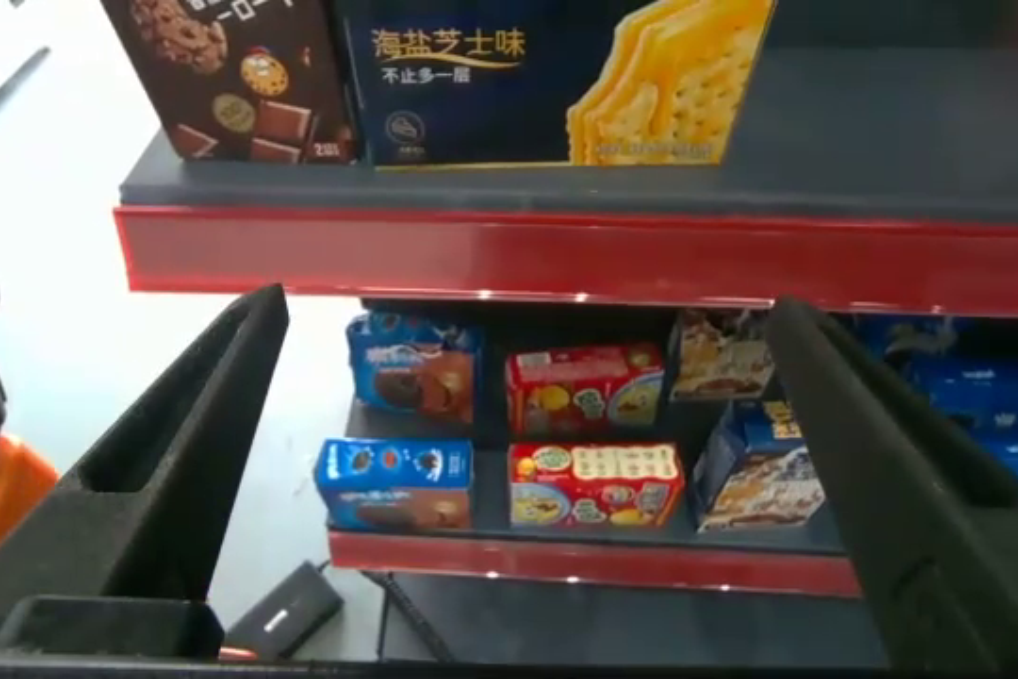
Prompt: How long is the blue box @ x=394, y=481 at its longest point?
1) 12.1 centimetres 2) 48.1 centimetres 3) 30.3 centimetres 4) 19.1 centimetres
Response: 1

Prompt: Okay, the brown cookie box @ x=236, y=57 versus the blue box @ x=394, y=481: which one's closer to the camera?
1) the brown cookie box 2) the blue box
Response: 1

